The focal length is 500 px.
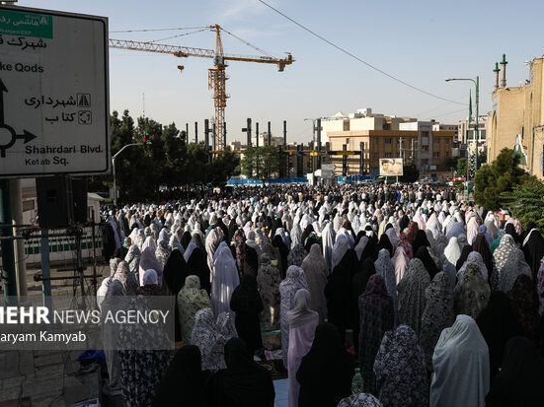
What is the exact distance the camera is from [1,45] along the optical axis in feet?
16.1

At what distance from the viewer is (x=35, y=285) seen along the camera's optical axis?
1049 centimetres

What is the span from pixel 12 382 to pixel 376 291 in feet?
12.6

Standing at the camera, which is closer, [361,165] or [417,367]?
[417,367]

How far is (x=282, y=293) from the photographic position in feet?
18.7

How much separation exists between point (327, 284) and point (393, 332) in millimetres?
2948

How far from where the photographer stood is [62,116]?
5217mm

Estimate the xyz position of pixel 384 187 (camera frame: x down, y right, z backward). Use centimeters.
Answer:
(-98, 698, -3128)

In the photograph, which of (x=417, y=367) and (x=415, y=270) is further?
(x=415, y=270)

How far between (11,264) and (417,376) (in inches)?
174

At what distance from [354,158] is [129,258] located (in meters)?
72.2

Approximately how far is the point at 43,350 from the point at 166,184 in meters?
30.6

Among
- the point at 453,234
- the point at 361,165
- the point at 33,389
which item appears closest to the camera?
the point at 33,389

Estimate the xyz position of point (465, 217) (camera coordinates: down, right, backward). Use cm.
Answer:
(40, 557, -1457)

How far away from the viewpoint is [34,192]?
8697 millimetres

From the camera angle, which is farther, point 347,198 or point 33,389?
point 347,198

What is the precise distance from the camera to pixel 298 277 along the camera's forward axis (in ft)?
19.0

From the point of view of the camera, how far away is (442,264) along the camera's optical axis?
7.82 meters

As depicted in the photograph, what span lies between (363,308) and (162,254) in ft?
14.0

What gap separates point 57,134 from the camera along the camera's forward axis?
518 cm

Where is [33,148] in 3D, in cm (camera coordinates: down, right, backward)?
(-56, -243, -506)

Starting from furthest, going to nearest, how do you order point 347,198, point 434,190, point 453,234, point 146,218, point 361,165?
1. point 361,165
2. point 434,190
3. point 347,198
4. point 146,218
5. point 453,234

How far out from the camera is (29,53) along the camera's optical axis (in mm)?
5028
